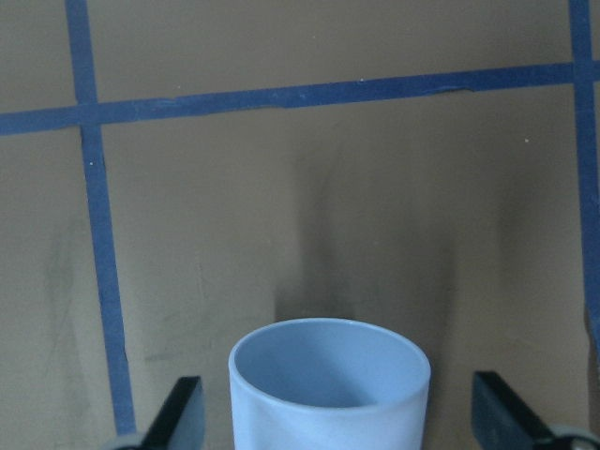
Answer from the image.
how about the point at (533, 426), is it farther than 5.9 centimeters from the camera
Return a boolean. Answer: True
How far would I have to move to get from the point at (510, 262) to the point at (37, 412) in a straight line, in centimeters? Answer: 24.4 centimeters
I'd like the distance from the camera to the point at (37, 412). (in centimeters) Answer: 21.3 centimeters
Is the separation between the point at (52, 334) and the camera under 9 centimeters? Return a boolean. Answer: False
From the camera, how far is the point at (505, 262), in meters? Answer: 0.212 meters
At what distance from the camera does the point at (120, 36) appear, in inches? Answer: 7.9 inches
